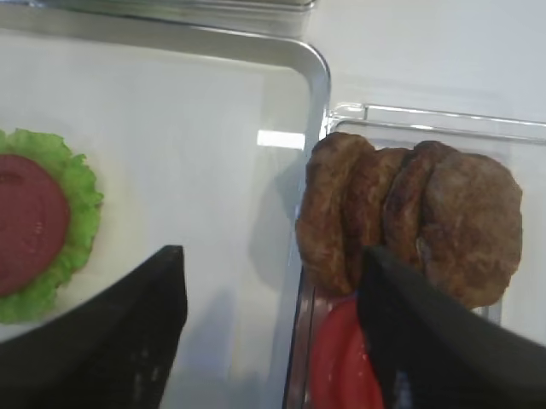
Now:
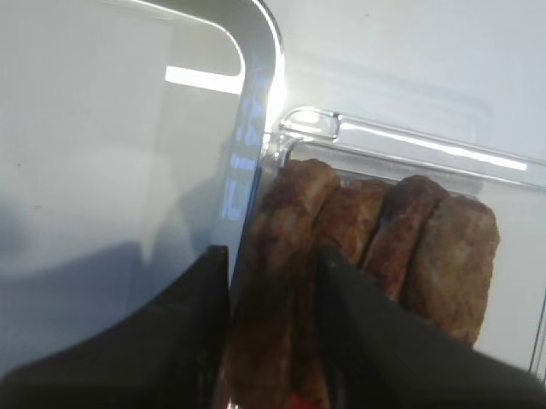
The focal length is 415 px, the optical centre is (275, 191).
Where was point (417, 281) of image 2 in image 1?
[426, 200]
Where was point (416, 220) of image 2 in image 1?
[426, 163]
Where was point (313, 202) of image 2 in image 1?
[344, 152]
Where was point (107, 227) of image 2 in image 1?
[231, 198]
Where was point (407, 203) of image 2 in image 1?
[419, 154]
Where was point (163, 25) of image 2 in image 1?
[258, 74]
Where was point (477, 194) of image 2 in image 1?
[505, 163]
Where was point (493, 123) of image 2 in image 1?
[511, 107]
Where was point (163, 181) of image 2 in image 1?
[263, 167]
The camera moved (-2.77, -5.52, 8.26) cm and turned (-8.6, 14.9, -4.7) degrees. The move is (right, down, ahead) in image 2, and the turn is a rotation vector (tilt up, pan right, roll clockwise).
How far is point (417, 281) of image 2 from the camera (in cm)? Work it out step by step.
Match in image 1: (426, 200)
Lens distortion: small
Without the rotation = (426, 200) rotated by (8.6, -14.9, 4.7) degrees = (314, 146)
Disparity in y = 146 - 281 = -135 px
Pixels from centre = 146 - 191 = -45 px
Depth = (focal length * move down - pixels from centre * move ahead) / disparity = (415 * (-5.52) - (-45) * 8.26) / (-135) = (-2290.8 - (-371.7)) / (-135) = -1919.1 / (-135) = 14.2 cm
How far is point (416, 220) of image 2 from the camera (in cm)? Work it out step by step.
Match in image 1: (426, 163)
Lens distortion: small
Without the rotation = (426, 163) rotated by (8.6, -14.9, 4.7) degrees = (318, 110)
Disparity in y = 110 - 220 = -110 px
Pixels from centre = 110 - 191 = -81 px
Depth = (focal length * move down - pixels from centre * move ahead) / disparity = (415 * (-5.52) - (-81) * 8.26) / (-110) = (-2290.8 - (-669.06)) / (-110) = -1621.74 / (-110) = 14.7 cm
